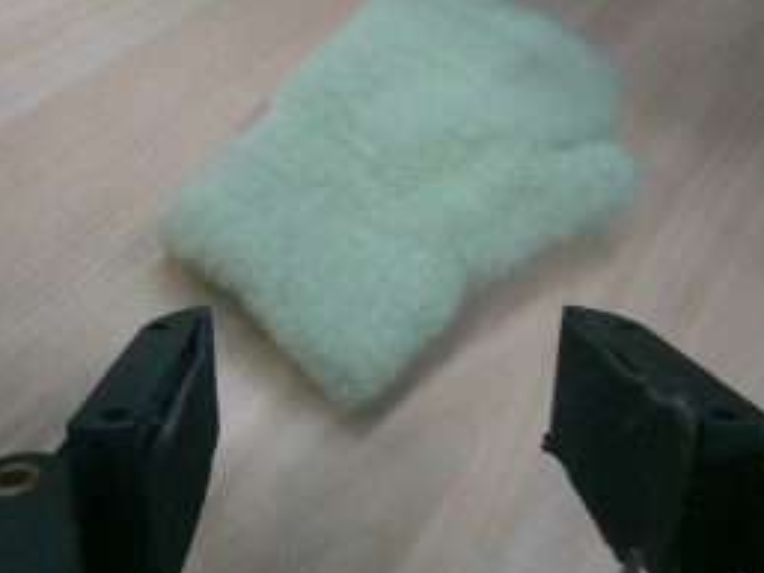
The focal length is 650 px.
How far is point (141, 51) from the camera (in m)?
0.17
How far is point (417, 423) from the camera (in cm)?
13.2
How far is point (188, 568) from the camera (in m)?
0.11
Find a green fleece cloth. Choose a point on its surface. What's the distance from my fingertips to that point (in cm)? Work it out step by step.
Where the fingertips would meet: at (391, 348), depth ≈ 11.4 cm
Green fleece cloth: at (429, 158), depth ≈ 13.5 cm
Forward = object depth - fingertip depth = 13.5 - 11.4 = 2.1 cm
Right of the fingertips ≈ 1.0 cm
Down from the fingertips ≈ -3.8 cm
Total distance = sqrt(forward^2 + right^2 + down^2) = sqrt(2.1^2 + 1.0^2 + (-3.8)^2) = 4.5 cm
